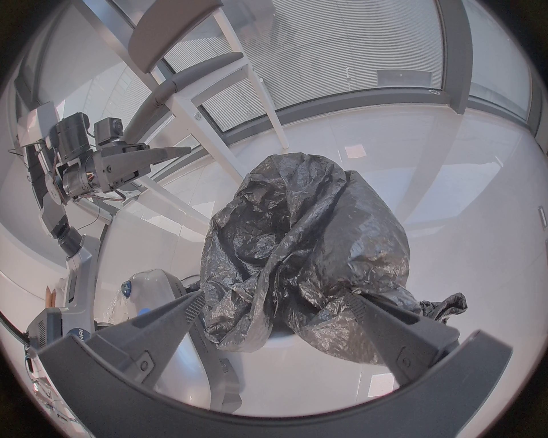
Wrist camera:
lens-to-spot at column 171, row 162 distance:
43 inches
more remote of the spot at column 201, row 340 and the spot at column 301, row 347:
the spot at column 301, row 347
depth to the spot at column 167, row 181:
44 inches
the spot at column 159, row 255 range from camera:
28 inches
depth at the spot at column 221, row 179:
29 inches
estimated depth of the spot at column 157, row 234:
32 inches
